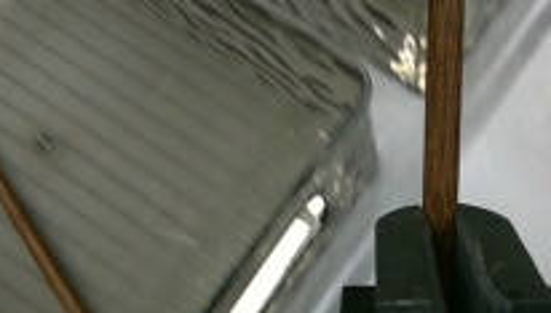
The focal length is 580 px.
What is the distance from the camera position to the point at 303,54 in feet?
0.638

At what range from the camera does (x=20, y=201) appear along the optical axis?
27.2cm

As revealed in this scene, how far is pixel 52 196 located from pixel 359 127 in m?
0.153

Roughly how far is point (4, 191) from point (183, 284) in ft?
0.286

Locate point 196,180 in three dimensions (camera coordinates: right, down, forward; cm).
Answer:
(-3.2, 1.1, 25.7)

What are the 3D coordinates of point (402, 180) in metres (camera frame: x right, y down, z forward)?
(0.053, 0.010, 0.237)

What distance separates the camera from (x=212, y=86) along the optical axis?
0.879 ft

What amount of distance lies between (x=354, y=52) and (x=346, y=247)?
86 millimetres

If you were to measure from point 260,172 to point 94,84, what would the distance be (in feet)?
0.286

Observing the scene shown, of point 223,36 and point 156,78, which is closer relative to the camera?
point 223,36

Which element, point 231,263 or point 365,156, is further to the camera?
point 231,263

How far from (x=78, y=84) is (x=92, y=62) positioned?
0.45 inches

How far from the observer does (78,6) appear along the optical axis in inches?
11.65

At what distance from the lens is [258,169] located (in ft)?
0.826

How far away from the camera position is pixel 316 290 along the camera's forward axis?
23.1 centimetres

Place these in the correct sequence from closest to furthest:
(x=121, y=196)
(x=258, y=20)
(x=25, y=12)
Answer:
(x=258, y=20) < (x=121, y=196) < (x=25, y=12)

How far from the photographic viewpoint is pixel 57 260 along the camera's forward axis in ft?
0.853

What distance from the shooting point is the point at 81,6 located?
0.970 feet

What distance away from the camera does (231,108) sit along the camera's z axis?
263 millimetres

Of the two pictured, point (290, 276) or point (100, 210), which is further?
point (100, 210)

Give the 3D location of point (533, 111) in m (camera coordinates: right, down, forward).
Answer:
(0.108, -0.020, 0.232)

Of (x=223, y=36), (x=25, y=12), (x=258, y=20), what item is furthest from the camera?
(x=25, y=12)

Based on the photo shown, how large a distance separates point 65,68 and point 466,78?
17.9 cm
